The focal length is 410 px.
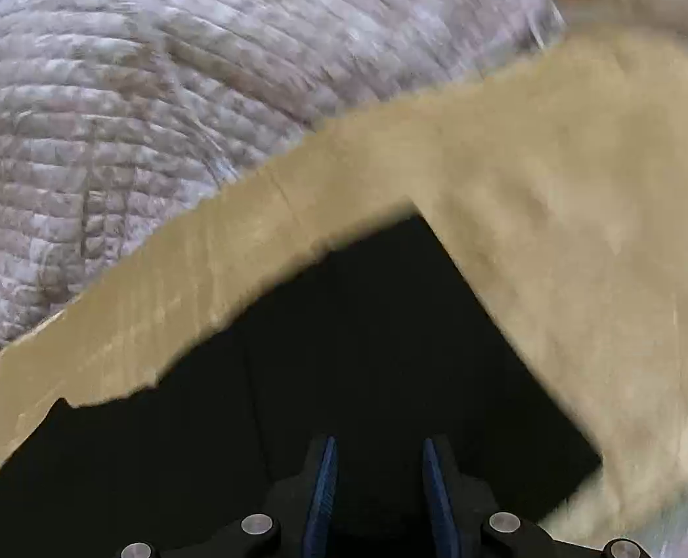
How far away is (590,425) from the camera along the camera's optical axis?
0.397ft

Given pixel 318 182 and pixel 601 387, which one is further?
pixel 318 182

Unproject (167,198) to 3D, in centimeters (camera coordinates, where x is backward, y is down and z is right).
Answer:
(-51.6, -11.8, -24.4)

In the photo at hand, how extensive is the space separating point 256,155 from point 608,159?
0.433 meters

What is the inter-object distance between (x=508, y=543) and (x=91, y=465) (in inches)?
9.20

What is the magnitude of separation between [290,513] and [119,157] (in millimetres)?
520

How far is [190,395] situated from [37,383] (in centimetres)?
29.4

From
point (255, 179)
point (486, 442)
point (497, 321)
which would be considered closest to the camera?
point (486, 442)

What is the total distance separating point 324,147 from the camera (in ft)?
1.325

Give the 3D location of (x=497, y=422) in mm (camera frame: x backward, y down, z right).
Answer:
(-122, 47, 52)

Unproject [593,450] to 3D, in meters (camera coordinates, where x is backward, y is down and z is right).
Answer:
(-0.113, 0.058, 0.089)

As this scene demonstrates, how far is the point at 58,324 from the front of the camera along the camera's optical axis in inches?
16.42

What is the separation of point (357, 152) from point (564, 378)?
0.934 feet

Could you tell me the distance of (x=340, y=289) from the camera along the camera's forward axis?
0.687ft

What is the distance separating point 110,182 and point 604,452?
57.3cm

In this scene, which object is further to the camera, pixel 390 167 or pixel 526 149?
pixel 390 167

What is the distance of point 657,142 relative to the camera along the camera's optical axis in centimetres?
22.4

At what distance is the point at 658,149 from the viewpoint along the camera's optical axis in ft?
0.713

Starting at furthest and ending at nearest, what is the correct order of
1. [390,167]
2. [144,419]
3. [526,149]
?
[390,167], [526,149], [144,419]

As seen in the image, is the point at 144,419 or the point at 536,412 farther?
the point at 144,419

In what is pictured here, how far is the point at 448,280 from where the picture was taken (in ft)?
0.603

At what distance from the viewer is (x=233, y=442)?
6.38 inches

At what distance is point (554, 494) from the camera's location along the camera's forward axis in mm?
106
